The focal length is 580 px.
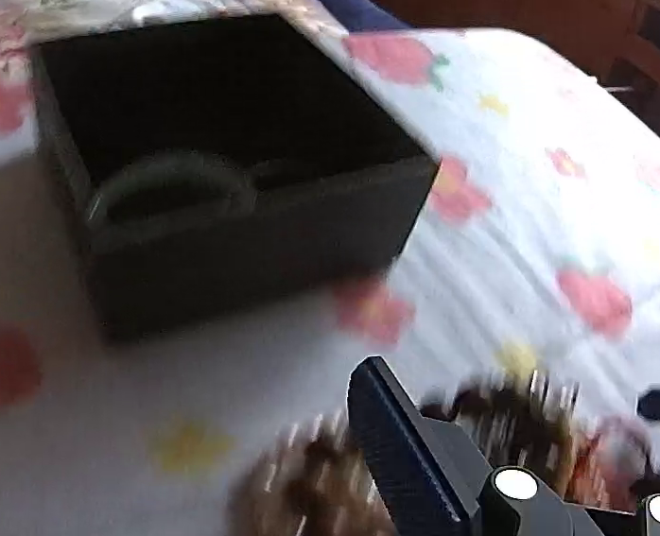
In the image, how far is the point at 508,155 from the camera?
1.096 feet

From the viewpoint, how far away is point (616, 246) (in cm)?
30.1

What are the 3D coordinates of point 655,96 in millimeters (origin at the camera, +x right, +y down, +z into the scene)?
(789, -359, 1168)

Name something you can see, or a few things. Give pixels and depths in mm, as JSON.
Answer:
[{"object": "square black open-top box", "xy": [234, 216], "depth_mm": 168}]

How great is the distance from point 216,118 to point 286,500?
19.1 centimetres

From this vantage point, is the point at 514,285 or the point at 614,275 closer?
the point at 514,285

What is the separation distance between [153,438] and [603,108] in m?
0.414

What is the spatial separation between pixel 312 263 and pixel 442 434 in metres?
0.124

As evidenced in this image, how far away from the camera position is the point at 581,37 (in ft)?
4.150

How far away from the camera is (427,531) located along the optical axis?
8.2 cm

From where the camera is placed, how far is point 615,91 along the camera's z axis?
101.1cm

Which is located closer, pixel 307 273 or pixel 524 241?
pixel 307 273

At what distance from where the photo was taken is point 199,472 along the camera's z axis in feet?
0.554

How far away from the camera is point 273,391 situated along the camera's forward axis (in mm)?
195

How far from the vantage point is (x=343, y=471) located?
15.8cm

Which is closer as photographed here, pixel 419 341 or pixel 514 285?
pixel 419 341

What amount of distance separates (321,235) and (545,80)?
0.319 metres

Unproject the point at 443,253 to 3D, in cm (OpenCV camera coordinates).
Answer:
(5.2, -0.6, 26.2)
